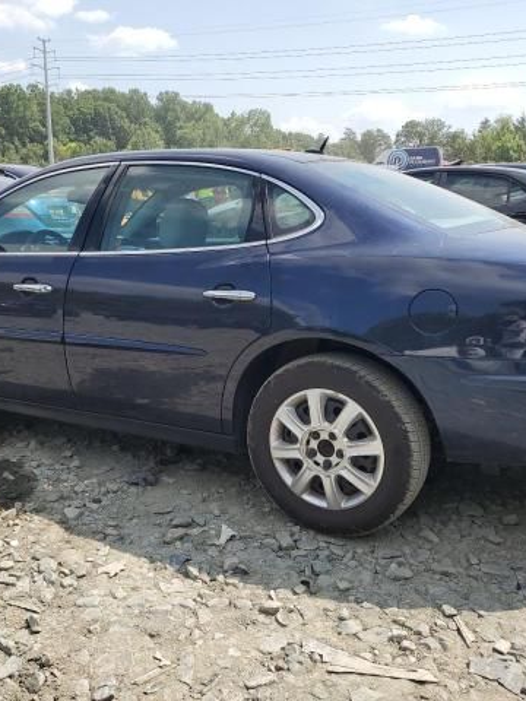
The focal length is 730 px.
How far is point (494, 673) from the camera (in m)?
2.238
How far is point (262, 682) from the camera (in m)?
2.217
